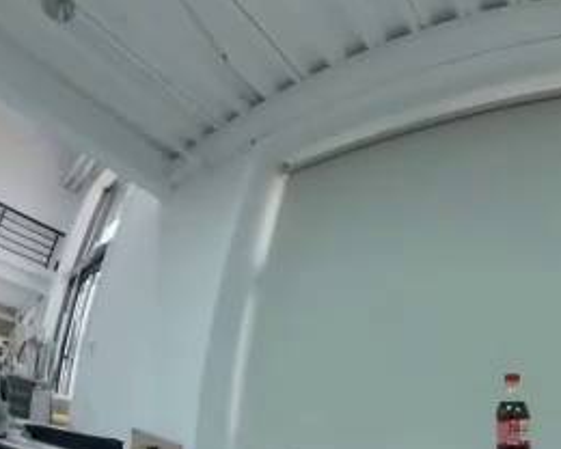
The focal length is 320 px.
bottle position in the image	column 514, row 445
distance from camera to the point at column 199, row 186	7.9 feet
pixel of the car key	Can't see any car key
